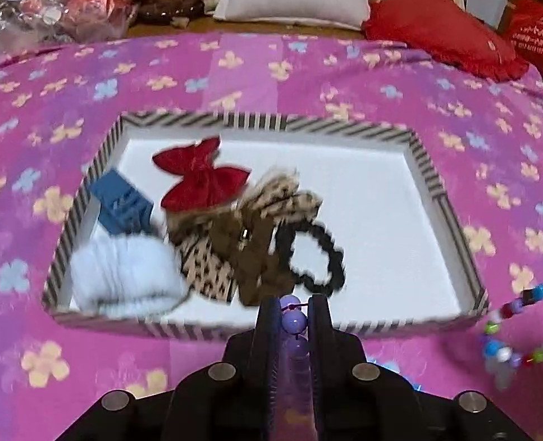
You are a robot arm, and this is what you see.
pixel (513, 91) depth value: 59.5 centimeters
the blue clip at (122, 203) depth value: 24.5 centimeters
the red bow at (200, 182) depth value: 30.0 centimeters
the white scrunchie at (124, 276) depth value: 22.2 centimeters
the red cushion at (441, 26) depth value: 64.5 centimeters
